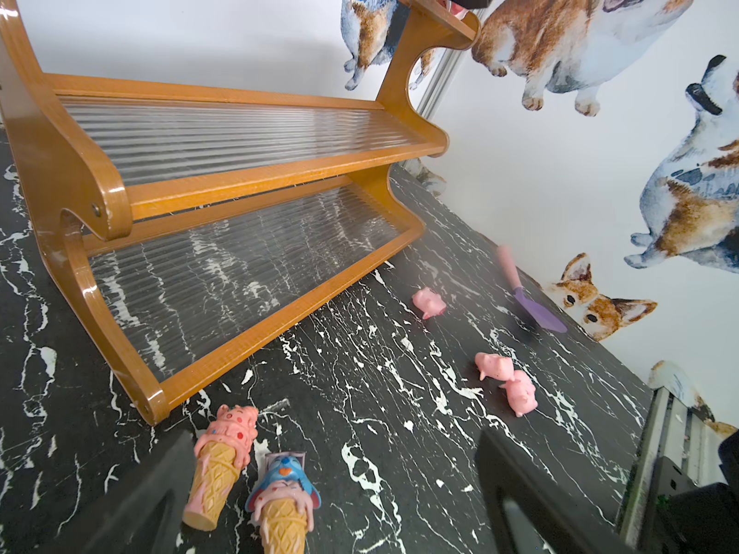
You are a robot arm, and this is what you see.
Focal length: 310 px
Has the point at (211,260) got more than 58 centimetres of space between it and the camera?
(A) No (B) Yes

(A) No

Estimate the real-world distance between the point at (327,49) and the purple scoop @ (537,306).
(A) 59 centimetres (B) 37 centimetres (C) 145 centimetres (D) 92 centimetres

(A) 59 centimetres

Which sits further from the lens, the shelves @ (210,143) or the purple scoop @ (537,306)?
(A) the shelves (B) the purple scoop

(B) the purple scoop

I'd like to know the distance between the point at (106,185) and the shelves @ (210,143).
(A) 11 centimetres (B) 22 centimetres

(A) 11 centimetres

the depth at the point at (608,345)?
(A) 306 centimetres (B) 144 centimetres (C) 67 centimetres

(C) 67 centimetres

